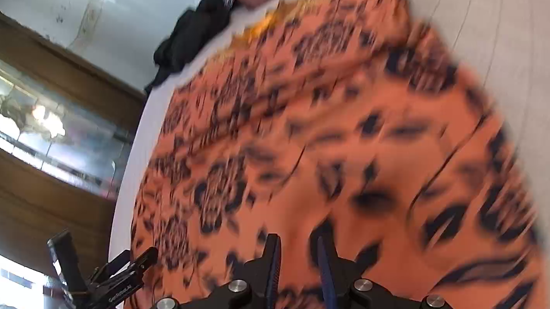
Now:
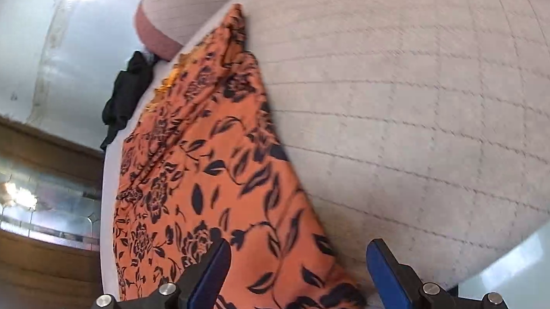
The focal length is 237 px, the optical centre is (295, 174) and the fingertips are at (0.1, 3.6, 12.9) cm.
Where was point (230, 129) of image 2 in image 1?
[414, 142]
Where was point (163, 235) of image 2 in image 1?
[220, 265]
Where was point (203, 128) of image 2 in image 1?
[344, 118]
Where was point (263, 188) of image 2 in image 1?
[493, 291]
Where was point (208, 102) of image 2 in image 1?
[354, 76]
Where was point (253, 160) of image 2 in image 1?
[476, 230]
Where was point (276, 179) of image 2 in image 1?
[528, 288]
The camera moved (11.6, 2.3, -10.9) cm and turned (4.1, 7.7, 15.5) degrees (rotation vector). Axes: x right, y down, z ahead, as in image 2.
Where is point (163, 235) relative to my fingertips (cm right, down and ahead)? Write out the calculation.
Same point in image 1: (220, 265)
Lens distortion: significant, but it mostly cancels in the depth
With the camera's turn undone = (220, 265) rotated by (-4.1, -7.7, -15.5) degrees = (213, 313)
Shift in y = 313 − 235 = 78 px
Pixels from centre = 313 − 174 = 139 px
Depth = (focal length × move down − pixels from centre × move ahead) / shift = (237 × 2.3 − 139 × (-10.9)) / 78 = (545.1 − (-1515.1)) / 78 = 2060.2 / 78 = 26.4 cm
Right of the camera ≈ -17.0 cm
Down from the camera ≈ 7.8 cm
Offset = (right, down, depth) − fingertips = (-17.0, 7.8, 26.4) − (0.1, 3.6, 12.9) = (-17.1, 4.2, 13.5) cm
Would closing now pinch that exact spot? no
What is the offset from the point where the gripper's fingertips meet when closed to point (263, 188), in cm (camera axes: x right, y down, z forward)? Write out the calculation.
Same point in image 1: (493, 291)
Lens distortion: too large to triangulate
Depth ≈ 18.9 cm
Right of the camera = (x − centre x) × depth / focal length = (263 − 295) × 18.9 / 237 = -2.6 cm
Down from the camera = (y − centre y) × depth / focal length = (188 − 174) × 18.9 / 237 = 1.1 cm
Offset = (right, down, depth) − fingertips = (-2.6, 1.1, 18.9) − (0.1, 3.6, 12.9) = (-2.7, -2.5, 6.0) cm
Would closing now pinch that exact spot? no
